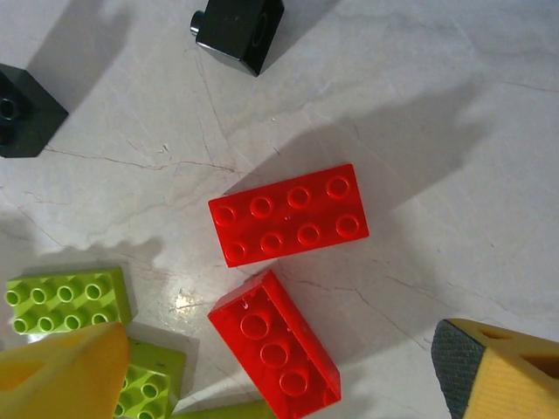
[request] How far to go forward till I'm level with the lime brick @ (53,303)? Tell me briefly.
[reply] The lime brick @ (53,303): 72 mm.
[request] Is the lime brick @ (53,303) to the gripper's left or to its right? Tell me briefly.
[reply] Hmm, left.
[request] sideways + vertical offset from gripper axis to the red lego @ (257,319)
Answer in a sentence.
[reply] Move the gripper 10 mm left and 39 mm down.
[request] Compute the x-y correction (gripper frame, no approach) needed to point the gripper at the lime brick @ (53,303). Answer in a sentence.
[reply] Move 120 mm left and 52 mm down.
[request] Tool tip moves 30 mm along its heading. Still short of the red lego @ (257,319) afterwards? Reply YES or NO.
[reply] YES
